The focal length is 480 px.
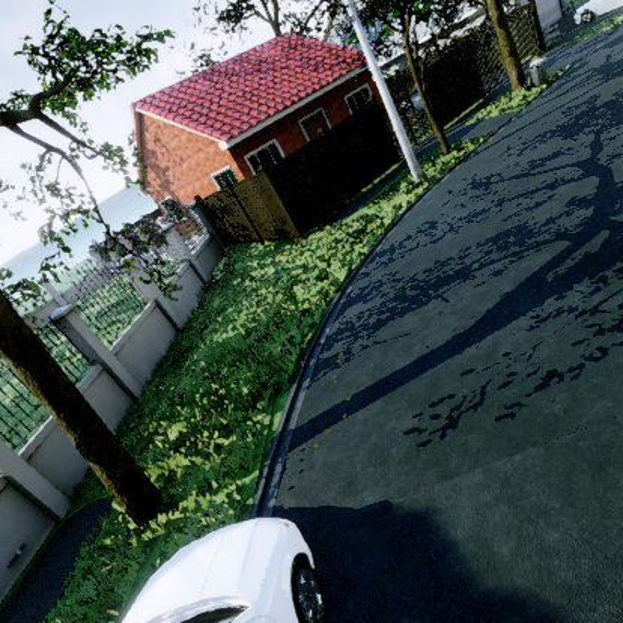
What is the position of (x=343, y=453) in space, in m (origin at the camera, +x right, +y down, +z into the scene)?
(0.43, 1.85, 6.04)

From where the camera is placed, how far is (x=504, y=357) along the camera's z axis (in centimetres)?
602

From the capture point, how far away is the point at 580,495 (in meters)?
3.80

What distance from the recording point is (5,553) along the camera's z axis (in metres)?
7.44

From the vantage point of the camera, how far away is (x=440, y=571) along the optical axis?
3.89 metres

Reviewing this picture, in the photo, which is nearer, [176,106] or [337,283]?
[337,283]

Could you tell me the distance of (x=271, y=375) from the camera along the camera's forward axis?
904 centimetres

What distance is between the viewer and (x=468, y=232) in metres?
10.4

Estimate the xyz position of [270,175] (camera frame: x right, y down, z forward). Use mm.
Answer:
(-1246, -4340, 16722)

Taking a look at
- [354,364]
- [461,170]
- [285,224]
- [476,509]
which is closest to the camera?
[476,509]

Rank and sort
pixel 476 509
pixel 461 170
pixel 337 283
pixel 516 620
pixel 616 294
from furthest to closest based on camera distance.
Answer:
pixel 461 170 → pixel 337 283 → pixel 616 294 → pixel 476 509 → pixel 516 620

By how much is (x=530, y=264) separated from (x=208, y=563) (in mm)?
6590

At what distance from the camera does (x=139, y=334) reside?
43.7 ft

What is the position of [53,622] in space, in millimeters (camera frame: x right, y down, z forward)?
(-3214, 3910, 5945)

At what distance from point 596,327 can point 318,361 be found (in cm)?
470

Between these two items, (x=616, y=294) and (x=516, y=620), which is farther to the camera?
(x=616, y=294)

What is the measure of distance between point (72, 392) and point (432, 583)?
5.06m

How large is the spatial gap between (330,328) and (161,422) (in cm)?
370

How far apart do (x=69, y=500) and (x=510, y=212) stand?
33.6 ft

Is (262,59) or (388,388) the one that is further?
(262,59)

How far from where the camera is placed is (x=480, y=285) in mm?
8066

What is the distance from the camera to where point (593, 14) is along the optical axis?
2751 centimetres

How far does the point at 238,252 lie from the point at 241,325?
766 cm
